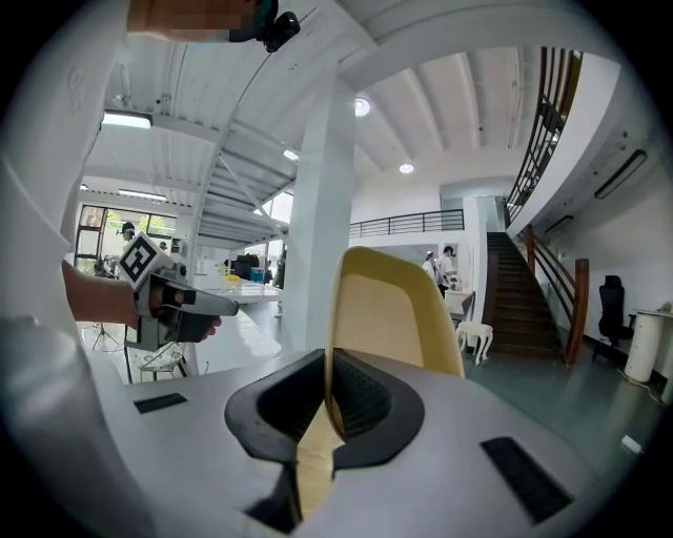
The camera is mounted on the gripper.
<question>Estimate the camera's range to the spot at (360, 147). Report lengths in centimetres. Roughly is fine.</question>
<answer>Estimated at 498 centimeters.</answer>
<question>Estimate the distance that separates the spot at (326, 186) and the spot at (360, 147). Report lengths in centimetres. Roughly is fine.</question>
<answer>I'd say 598 centimeters.</answer>
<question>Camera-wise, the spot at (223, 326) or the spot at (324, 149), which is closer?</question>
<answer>Closer: the spot at (324, 149)</answer>
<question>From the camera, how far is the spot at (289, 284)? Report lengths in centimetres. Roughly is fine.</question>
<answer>Close to 77 centimeters.</answer>
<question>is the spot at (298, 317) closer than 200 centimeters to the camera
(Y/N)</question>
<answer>Y</answer>
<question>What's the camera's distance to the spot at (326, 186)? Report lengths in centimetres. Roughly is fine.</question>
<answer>The spot at (326, 186) sits about 71 centimeters away.</answer>
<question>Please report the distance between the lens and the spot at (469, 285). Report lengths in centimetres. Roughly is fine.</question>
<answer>It's 216 centimeters away.</answer>
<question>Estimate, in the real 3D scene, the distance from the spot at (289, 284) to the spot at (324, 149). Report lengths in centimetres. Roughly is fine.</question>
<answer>My estimate is 71 centimeters.</answer>
